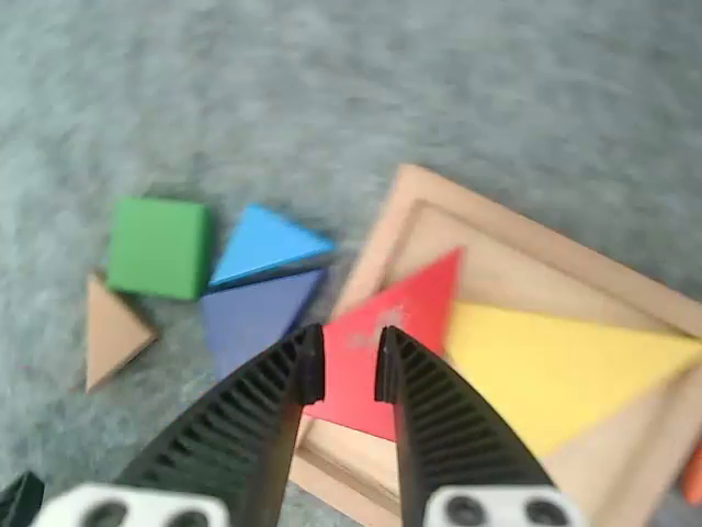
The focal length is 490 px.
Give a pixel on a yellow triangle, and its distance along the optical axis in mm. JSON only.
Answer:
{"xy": [558, 350], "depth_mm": 162}

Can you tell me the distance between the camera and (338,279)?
7.10 inches

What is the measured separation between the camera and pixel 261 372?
0.106 meters

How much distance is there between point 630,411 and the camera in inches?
6.47

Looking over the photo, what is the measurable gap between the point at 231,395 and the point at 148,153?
0.421ft

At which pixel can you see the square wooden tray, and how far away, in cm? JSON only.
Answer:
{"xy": [402, 209], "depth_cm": 16.7}

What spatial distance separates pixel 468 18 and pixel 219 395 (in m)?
0.148

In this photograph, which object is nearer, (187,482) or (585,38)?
(187,482)

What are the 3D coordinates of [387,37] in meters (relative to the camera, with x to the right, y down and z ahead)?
(0.009, -0.080, 0.175)

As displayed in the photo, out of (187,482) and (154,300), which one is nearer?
(187,482)

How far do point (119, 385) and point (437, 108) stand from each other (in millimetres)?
159

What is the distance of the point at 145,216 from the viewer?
18.0 cm

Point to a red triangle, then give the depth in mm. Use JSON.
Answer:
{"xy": [421, 302], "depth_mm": 161}

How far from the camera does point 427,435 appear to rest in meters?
0.089

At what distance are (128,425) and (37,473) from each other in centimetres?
4.7

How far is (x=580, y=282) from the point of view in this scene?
165 millimetres

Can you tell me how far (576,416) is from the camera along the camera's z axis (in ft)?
0.531

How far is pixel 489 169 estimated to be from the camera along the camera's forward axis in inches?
6.76

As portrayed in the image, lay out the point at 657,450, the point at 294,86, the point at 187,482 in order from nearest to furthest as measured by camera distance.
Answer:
1. the point at 187,482
2. the point at 657,450
3. the point at 294,86

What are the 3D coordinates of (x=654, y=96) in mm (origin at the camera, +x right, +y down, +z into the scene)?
(96, -55, 163)
